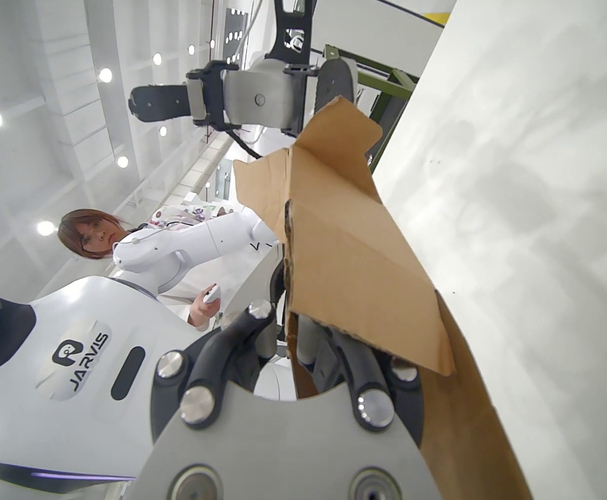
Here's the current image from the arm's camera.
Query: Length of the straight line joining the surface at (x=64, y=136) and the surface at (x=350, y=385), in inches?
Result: 202.7 in
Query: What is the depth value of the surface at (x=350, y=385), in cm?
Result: 6.5 cm
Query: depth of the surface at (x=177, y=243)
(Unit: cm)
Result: 48.1 cm
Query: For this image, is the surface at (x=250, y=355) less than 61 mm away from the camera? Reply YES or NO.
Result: NO
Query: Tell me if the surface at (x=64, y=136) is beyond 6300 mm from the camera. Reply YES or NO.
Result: NO
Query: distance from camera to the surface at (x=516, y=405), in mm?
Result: 204 mm
